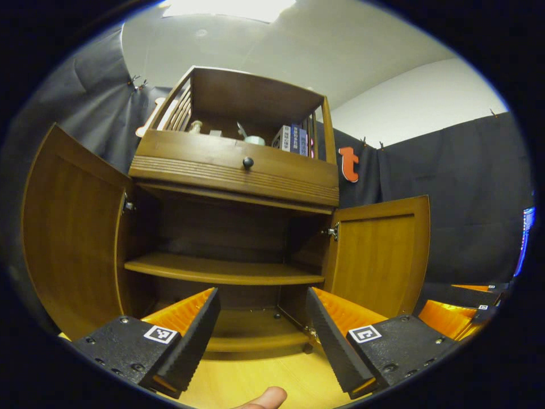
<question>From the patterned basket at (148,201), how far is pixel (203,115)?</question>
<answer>Not in the image.</answer>
<question>Looking at this photo, what's the depth of the wooden shoe cabinet at (235,170)?</question>
<answer>~0.392 m.</answer>
<question>The bare inner shelf at (218,271) vs pixel (337,95): is the first one farther from the camera? Answer yes or no.</question>
<answer>No.</answer>
